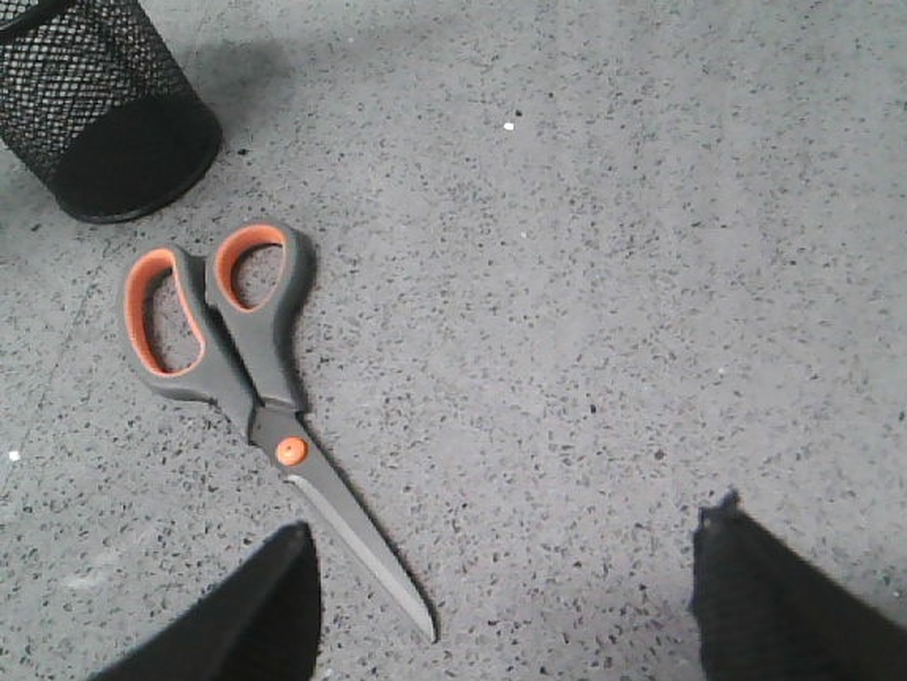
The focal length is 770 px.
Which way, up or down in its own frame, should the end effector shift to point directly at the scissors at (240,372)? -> down
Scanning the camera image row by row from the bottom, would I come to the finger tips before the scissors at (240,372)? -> yes
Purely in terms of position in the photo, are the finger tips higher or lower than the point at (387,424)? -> lower
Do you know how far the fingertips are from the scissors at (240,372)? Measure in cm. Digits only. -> 20.0
